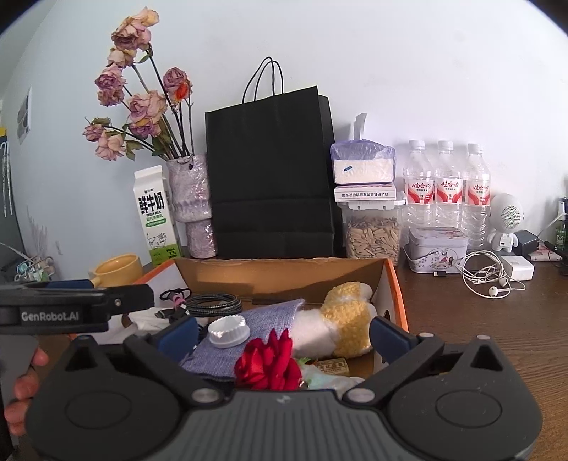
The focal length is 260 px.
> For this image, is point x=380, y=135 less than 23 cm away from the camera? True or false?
false
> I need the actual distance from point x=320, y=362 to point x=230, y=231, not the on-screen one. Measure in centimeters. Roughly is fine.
~38 cm
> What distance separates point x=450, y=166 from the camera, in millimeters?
~419 mm
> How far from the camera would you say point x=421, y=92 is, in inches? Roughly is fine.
~16 in
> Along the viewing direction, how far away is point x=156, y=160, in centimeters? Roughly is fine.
~69 cm
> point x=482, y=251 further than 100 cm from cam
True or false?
false
